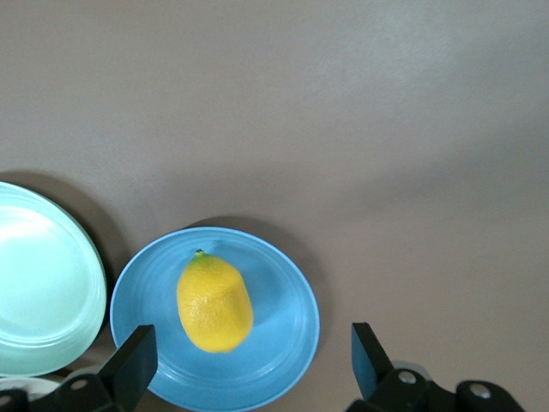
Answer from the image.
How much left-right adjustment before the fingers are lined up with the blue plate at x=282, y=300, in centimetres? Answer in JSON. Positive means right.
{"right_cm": 1.8}
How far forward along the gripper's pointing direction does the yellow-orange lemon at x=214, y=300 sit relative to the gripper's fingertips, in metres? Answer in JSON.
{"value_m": 0.106}
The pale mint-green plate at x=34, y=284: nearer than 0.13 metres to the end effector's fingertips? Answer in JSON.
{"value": false}
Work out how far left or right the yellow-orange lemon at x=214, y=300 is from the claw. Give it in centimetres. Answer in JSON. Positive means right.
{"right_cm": -3.9}
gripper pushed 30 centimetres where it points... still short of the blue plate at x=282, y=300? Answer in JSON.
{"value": false}
